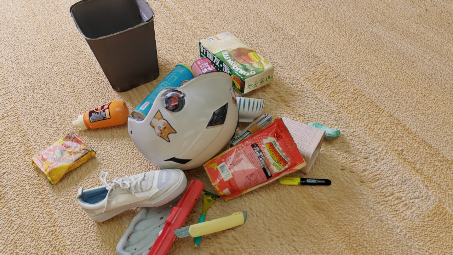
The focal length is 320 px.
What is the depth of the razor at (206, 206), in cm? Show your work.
Edges: (213, 195), (195, 246)
Physical size across the line of sight ~ 11.9 cm
Size in pixels = sqrt((213 - 195)**2 + (246 - 195)**2) = 54 px
Depth = focal length * physical size / size in pixels = 320 * 11.9 / 54 = 70.5 cm
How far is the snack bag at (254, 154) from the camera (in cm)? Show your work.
Edges: (212, 185), (293, 140)
Physical size across the line of sight ~ 20.8 cm
Size in pixels = sqrt((293 - 212)**2 + (185 - 140)**2) = 93 px
Depth = focal length * physical size / size in pixels = 320 * 20.8 / 93 = 71.6 cm
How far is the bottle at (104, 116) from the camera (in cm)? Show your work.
Edges: (72, 122), (128, 110)
Physical size across the line of sight ~ 15.6 cm
Size in pixels = sqrt((128 - 72)**2 + (122 - 110)**2) = 57 px
Depth = focal length * physical size / size in pixels = 320 * 15.6 / 57 = 87.6 cm
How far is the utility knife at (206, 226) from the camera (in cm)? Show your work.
Edges: (176, 236), (246, 216)
Physical size across the line of sight ~ 15.2 cm
Size in pixels = sqrt((246 - 176)**2 + (236 - 216)**2) = 73 px
Depth = focal length * physical size / size in pixels = 320 * 15.2 / 73 = 66.6 cm
